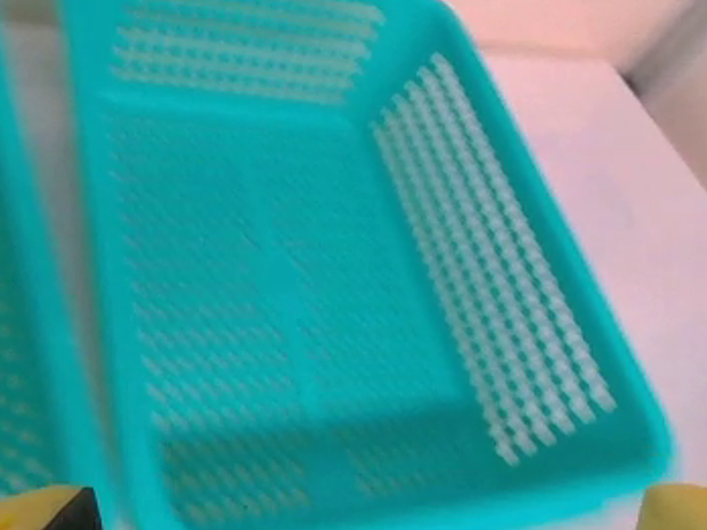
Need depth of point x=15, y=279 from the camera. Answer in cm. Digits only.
29.0
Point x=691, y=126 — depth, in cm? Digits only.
84.9
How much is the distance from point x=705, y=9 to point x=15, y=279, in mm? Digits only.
752
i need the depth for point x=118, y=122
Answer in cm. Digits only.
47.7
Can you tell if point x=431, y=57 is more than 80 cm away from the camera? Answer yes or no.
No
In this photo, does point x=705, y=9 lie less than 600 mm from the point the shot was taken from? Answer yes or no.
No
